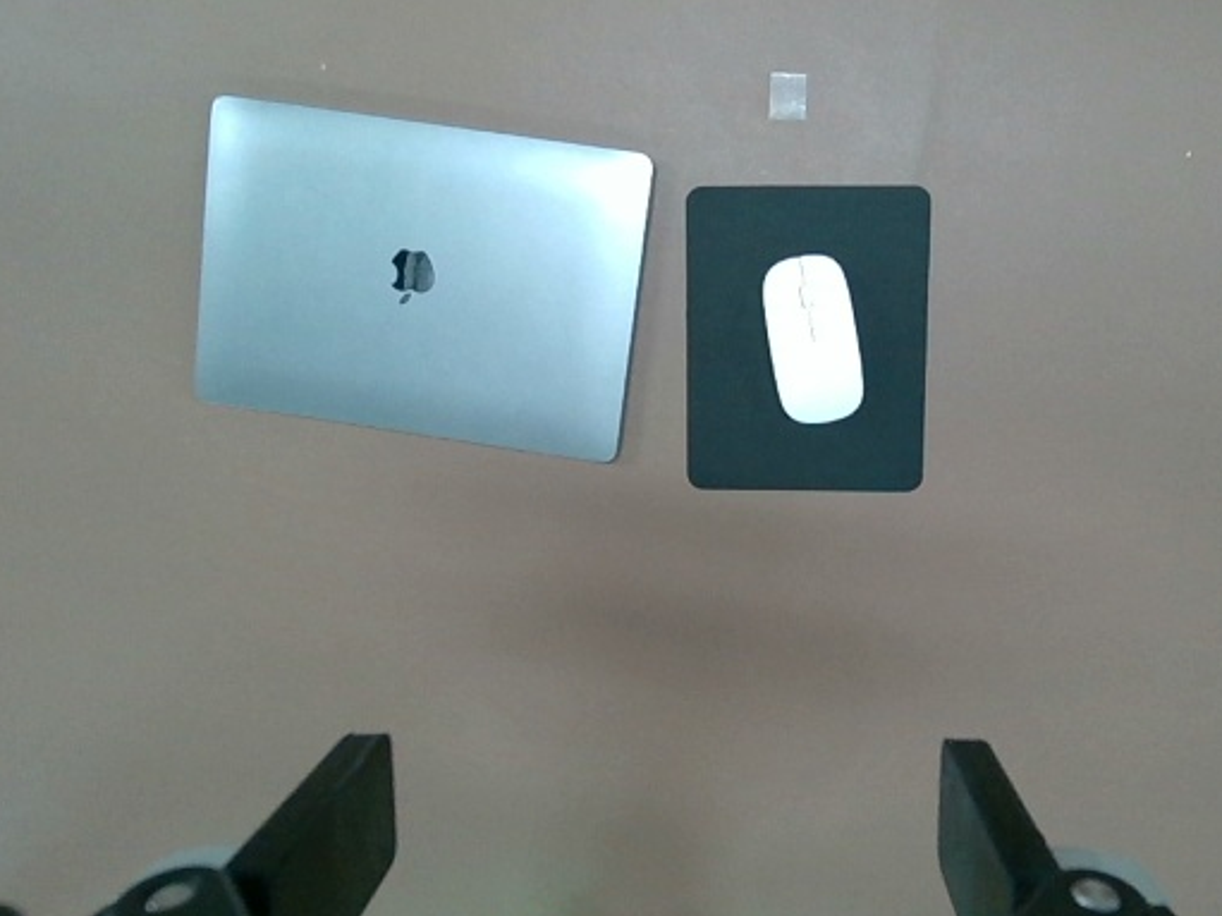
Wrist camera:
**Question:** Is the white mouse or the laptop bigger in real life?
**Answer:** the laptop

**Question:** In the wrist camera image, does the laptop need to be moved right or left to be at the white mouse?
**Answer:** right

